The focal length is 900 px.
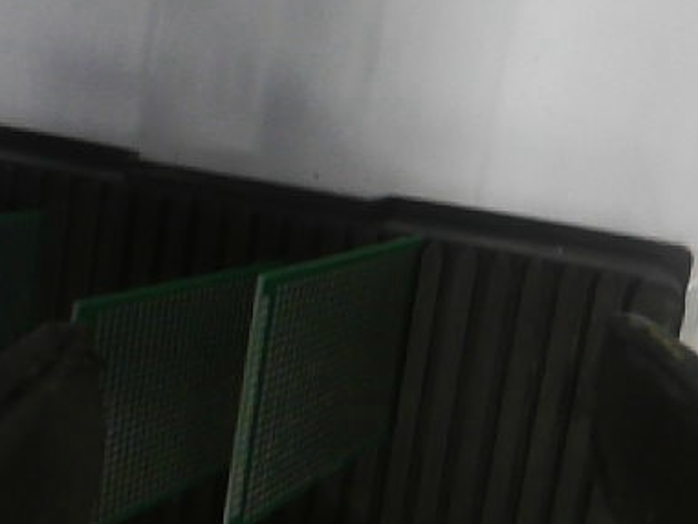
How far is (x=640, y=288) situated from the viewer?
0.24 metres

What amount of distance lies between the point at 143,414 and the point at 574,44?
167mm

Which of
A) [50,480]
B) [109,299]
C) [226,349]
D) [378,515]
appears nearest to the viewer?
[50,480]

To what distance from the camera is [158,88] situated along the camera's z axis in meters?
0.30

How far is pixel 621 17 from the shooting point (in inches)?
10.66

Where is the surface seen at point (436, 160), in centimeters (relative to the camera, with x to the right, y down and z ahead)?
(2.8, -3.2, 28.4)

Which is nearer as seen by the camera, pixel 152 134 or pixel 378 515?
pixel 378 515

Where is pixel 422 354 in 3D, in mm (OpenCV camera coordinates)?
(21, 26, 258)

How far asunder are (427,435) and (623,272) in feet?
0.23

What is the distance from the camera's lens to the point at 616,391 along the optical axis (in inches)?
4.30

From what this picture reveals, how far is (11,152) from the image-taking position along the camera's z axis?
0.932ft

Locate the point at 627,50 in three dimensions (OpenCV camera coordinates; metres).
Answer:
(0.085, -0.065, 0.271)

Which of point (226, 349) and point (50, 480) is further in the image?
point (226, 349)

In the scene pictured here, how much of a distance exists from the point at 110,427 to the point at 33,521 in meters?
0.12

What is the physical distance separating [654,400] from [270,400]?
115 millimetres

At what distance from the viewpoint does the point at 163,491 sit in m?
0.23

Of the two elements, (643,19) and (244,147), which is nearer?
(643,19)

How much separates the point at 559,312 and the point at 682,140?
0.231 feet

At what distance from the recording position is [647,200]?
10.83 inches

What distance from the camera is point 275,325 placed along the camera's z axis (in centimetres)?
19.6

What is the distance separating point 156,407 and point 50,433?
0.407 feet

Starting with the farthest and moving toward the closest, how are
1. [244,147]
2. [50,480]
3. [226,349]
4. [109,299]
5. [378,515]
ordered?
[244,147] → [378,515] → [226,349] → [109,299] → [50,480]

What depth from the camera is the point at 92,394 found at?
0.11 meters
